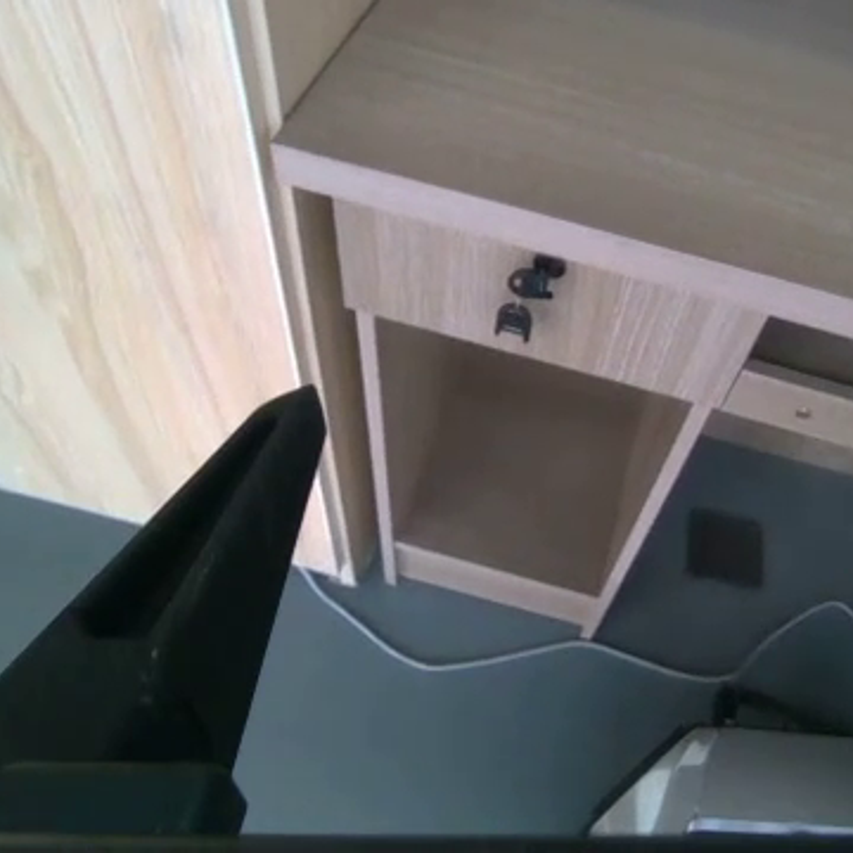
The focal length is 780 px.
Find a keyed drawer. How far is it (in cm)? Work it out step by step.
Pixel: (626, 330)
Edges: (342, 252), (742, 360)
Span in the image = √((742 - 342)² + (360 - 252)²) = 414 px
True span ≈ 28.7 cm
Distance = focal length × true span / span in the image = 780 × 28.7 / 414 = 54.1 cm
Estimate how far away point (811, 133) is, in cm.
54.5
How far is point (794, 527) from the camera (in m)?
1.184
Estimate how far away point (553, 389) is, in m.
1.122
